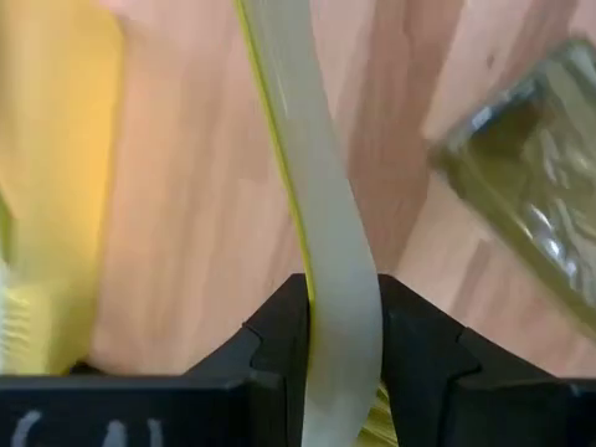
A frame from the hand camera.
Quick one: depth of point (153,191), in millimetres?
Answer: ~257 millimetres
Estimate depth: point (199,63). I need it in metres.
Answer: ~0.232 metres
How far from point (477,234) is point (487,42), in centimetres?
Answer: ~9.4 centimetres
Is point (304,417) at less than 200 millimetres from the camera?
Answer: Yes
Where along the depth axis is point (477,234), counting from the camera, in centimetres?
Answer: ~20.7 centimetres
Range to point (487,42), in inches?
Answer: ~7.4 inches
